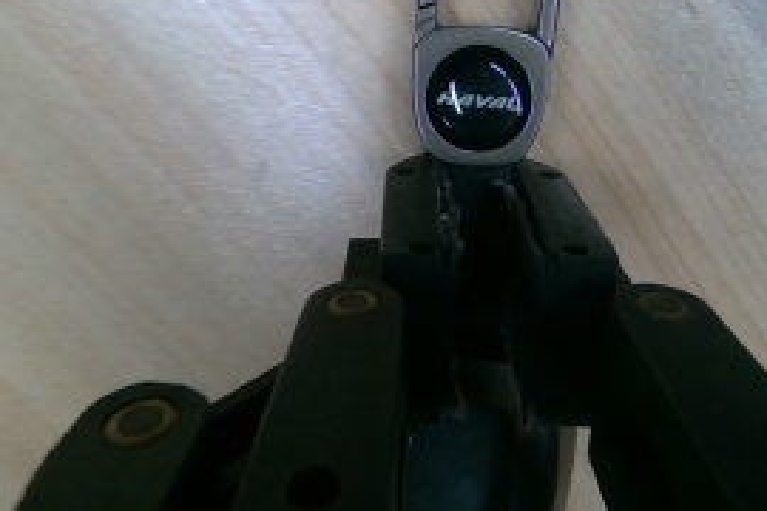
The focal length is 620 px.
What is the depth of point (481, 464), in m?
0.081
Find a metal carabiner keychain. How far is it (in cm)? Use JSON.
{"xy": [487, 61], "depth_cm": 7.8}
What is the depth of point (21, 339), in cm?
12.2
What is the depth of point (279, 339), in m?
0.119
